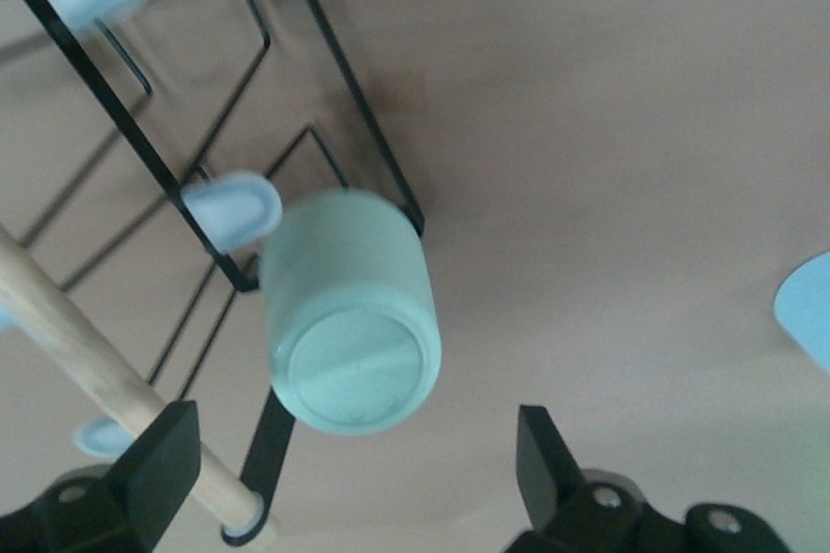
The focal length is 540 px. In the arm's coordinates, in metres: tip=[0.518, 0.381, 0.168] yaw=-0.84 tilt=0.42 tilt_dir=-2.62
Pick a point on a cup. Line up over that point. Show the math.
Cup: at (351, 314)
Going straight down, the gripper lands at: (379, 324)
Gap right in the picture ≈ -0.010 m
Gap up in the picture ≈ 0.004 m
Picture right, in the arm's axes = (cos(yaw), sin(yaw)) = (cos(-0.84), sin(-0.84)) = (0.667, -0.745)
Picture up, in the arm's axes = (-sin(yaw), cos(yaw)) = (0.745, 0.667)
Move = gap right * picture right + gap up * picture up = -0.010 * (0.667, -0.745) + 0.004 * (0.745, 0.667) = (-0.004, 0.010) m
Goal = tip + move = (0.518, 0.381) + (-0.004, 0.010) = (0.514, 0.391) m
Length of the move = sqrt((-0.004)^2 + 0.010^2) = 0.011 m
Lined up before moving (within 0.02 m)? 0.011 < 0.02, so yes
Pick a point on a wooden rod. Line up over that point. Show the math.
Wooden rod: at (76, 330)
Going straight down, the gripper lands at: (379, 324)
Gap right in the picture ≈ -0.082 m
Gap up in the picture ≈ 0.029 m
Picture right, in the arm's axes = (cos(yaw), sin(yaw)) = (cos(-0.84), sin(-0.84)) = (0.667, -0.745)
Picture up, in the arm's axes = (-sin(yaw), cos(yaw)) = (0.745, 0.667)
Move = gap right * picture right + gap up * picture up = -0.082 * (0.667, -0.745) + 0.029 * (0.745, 0.667) = (-0.033, 0.080) m
Goal = tip + move = (0.518, 0.381) + (-0.033, 0.080) = (0.485, 0.461) m
Length of the move = sqrt((-0.033)^2 + 0.080^2) = 0.087 m
Lined up before moving (within 0.02 m)? 0.087 >= 0.02, so no
